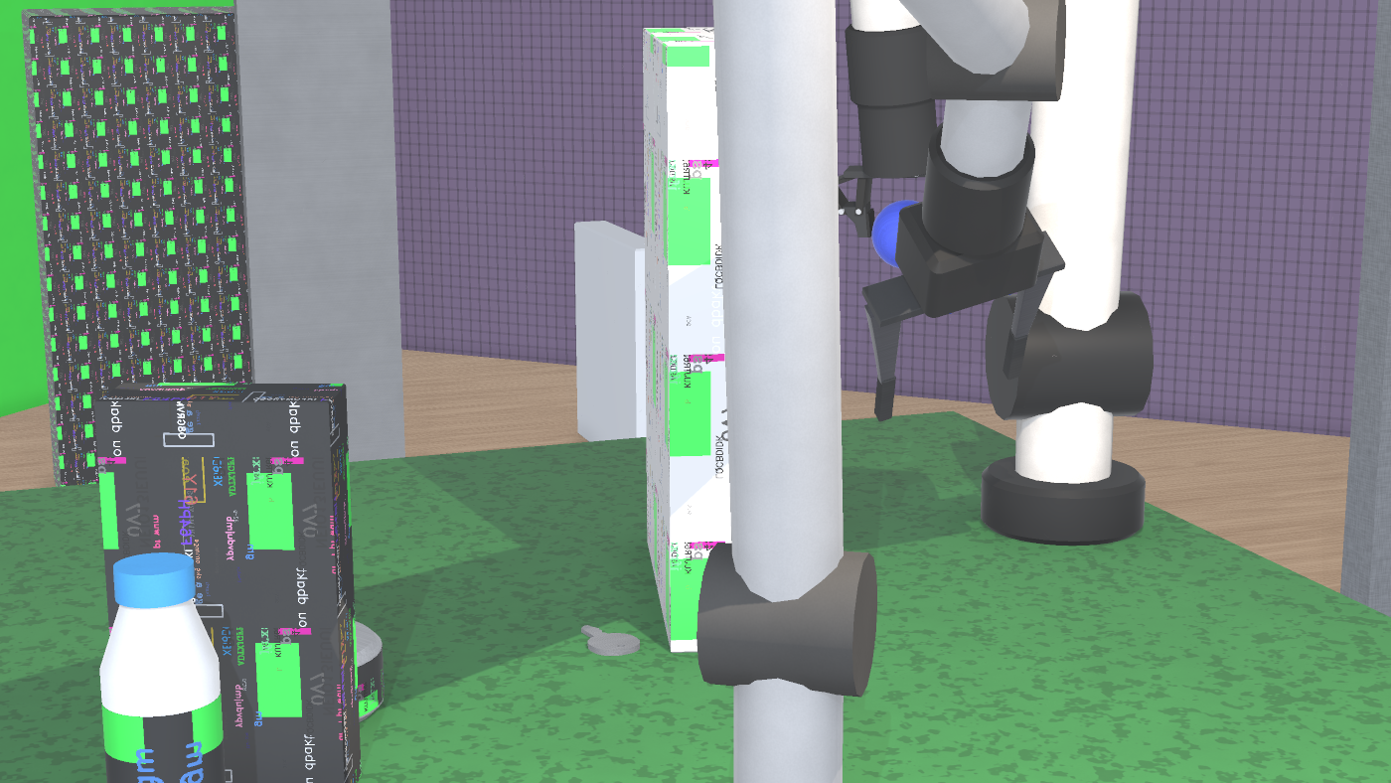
<question>Depth of the key at pixel (610, 642) from the viewer in m? Digits only.</question>
<answer>1.11</answer>
<question>Work out how much farther the point at (1358, 58) lies from the camera than the box at pixel (250, 553) does. Give it in m. Digits only.</question>
<answer>3.23</answer>
<question>So how far away from us is the bottle at pixel (160, 679) in this picture in m? Digits only.</question>
<answer>0.80</answer>
<question>Verify: the point at (884, 408) has smaller depth from the camera than the point at (91, 488). (yes/no)</question>
<answer>yes</answer>
<question>What distance separates the point at (305, 283) from the camera in m? Digits only.</question>
<answer>3.24</answer>
<question>What's the camera's distance to the point at (579, 88) in m? Digits only.</question>
<answer>4.85</answer>
<question>Distance, the bottle at pixel (160, 679) to the box at pixel (250, 553) in m? Digits only.</question>
<answer>0.10</answer>
<question>i need the depth for the point at (886, 548)
Give it in m. Digits only.</question>
<answer>1.29</answer>
